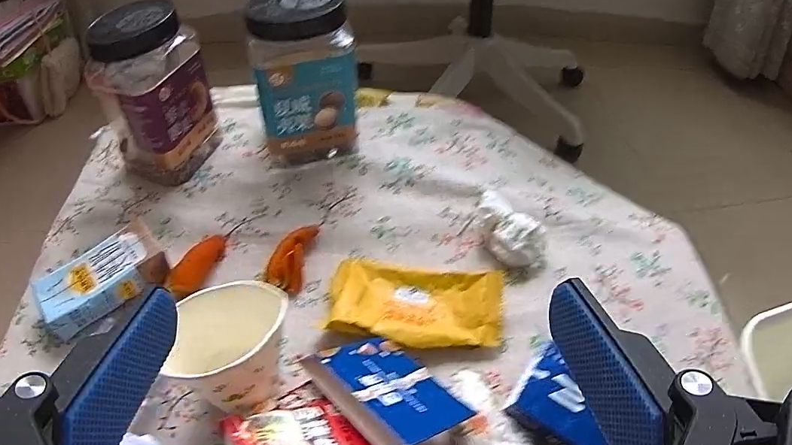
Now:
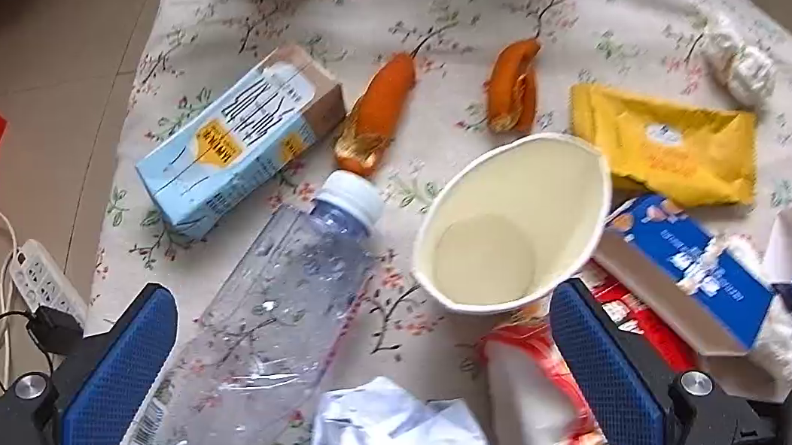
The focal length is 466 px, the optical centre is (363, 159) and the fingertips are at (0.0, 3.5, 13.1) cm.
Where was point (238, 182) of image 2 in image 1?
[90, 305]
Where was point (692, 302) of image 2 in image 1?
[364, 408]
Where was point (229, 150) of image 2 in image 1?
[89, 284]
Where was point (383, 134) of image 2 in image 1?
[188, 288]
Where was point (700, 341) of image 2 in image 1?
[379, 440]
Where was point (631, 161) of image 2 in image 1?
[365, 314]
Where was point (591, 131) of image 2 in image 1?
[338, 293]
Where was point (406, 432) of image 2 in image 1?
out of view
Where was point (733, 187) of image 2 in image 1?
[476, 333]
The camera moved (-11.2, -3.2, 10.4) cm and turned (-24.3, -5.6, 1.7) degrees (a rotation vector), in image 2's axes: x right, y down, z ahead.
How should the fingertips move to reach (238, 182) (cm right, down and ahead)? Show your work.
In image 1: (90, 305)
Lens distortion: too large to triangulate
Depth by eye ≈ 23.7 cm
Right of the camera = (x - centre x) * depth / focal length = (238 - 363) * 23.7 / 466 = -6.4 cm
Down from the camera = (y - centre y) * depth / focal length = (182 - 159) * 23.7 / 466 = 1.2 cm
From the fingertips = (right, down, depth) - fingertips = (-6.4, 1.2, 23.7) - (0.0, 3.5, 13.1) = (-6.4, -2.3, 10.6) cm
Would the fingertips close on that exact spot? no
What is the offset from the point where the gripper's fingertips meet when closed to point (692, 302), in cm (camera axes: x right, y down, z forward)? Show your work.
In image 1: (364, 408)
Lens distortion: too large to triangulate
Depth by eye ≈ 15.3 cm
Right of the camera ≈ 13.8 cm
Down from the camera ≈ 6.0 cm
From the fingertips = (right, down, depth) - fingertips = (13.8, 6.0, 15.3) - (0.0, 3.5, 13.1) = (13.8, 2.5, 2.2) cm
Would the fingertips close on that exact spot? no
